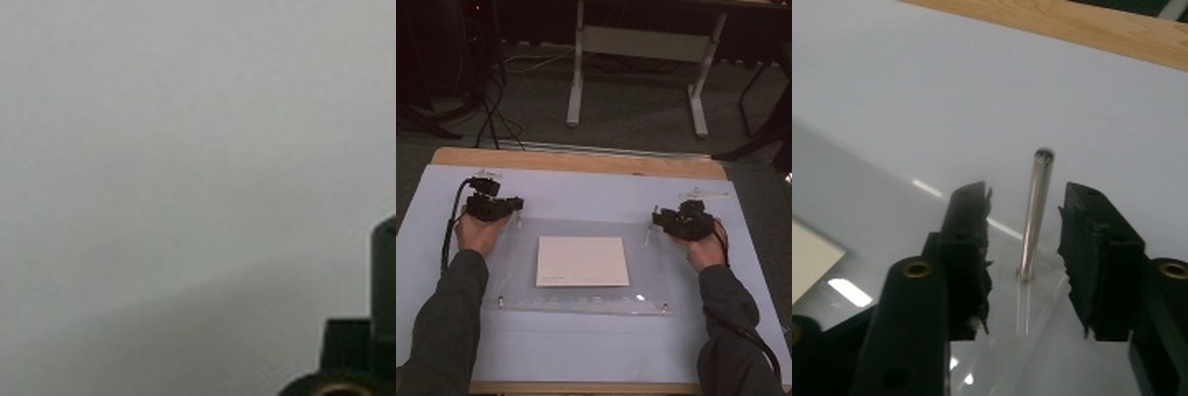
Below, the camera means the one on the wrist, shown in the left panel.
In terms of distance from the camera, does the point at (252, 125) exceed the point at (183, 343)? yes
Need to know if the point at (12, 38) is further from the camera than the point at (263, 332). yes
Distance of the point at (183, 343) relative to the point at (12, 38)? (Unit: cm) 7.5
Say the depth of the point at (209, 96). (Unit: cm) 17.2
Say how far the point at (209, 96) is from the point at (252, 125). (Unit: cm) 1.1
